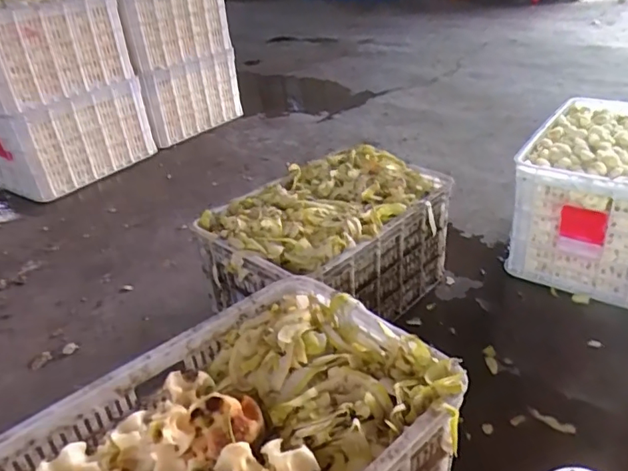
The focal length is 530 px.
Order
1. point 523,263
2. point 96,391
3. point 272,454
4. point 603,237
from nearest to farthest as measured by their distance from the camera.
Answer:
point 272,454 → point 96,391 → point 603,237 → point 523,263

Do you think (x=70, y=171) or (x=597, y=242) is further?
(x=70, y=171)

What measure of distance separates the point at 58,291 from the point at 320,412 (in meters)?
1.003

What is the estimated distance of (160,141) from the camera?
2.231 m

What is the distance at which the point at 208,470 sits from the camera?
640 mm

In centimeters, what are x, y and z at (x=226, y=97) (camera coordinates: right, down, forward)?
(-40.7, -64.5, 250.6)

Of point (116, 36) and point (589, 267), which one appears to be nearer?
point (589, 267)

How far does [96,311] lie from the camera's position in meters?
1.329

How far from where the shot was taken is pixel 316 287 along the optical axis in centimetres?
83.6

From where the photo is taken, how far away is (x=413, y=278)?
1.212 m

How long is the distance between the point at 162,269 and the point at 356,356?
0.853 meters

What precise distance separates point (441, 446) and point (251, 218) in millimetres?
578

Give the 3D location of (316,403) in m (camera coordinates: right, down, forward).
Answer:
(0.004, 0.216, 0.682)

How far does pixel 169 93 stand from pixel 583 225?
1.707 metres

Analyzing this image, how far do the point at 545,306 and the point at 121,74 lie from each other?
1.792m

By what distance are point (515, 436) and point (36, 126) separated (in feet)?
5.647

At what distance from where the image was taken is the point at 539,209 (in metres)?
1.167

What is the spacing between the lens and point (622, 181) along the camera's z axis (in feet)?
3.406

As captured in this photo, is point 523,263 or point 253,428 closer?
point 253,428

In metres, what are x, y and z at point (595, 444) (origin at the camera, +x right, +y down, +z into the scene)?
(0.484, 0.360, 0.879)

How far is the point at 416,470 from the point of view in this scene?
0.656 metres

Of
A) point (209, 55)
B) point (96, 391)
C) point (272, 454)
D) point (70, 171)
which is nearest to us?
point (272, 454)

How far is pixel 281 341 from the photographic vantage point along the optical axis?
2.447 ft
